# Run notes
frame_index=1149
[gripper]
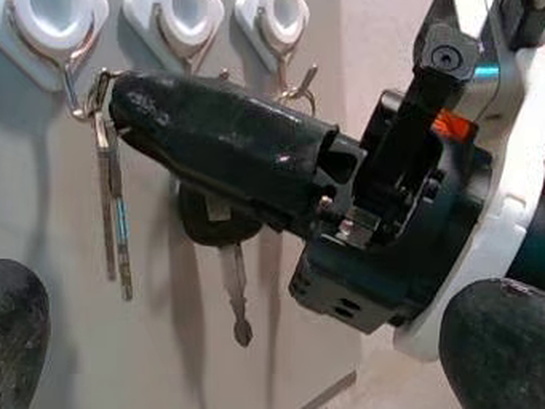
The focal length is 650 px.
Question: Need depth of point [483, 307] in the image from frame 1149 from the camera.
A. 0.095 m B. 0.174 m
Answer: A. 0.095 m

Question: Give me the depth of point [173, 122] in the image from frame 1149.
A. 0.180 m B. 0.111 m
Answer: A. 0.180 m

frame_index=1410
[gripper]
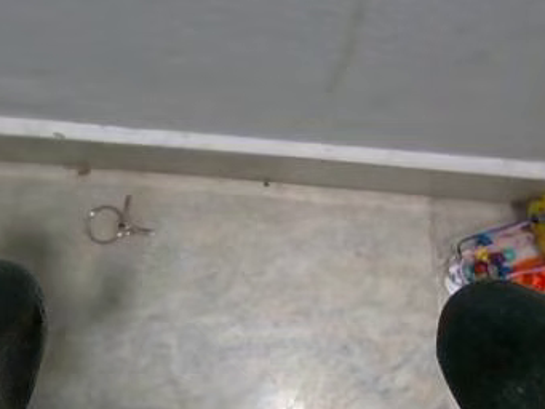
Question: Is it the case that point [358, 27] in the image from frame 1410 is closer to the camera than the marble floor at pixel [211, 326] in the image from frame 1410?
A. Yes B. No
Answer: A. Yes

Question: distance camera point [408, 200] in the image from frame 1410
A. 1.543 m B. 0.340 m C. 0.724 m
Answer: C. 0.724 m

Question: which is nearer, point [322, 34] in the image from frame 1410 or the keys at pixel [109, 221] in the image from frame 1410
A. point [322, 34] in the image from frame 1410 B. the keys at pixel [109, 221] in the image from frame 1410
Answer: A. point [322, 34] in the image from frame 1410

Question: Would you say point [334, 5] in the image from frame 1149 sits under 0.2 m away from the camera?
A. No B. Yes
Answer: A. No

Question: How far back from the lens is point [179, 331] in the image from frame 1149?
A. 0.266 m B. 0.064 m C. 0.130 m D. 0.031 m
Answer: A. 0.266 m

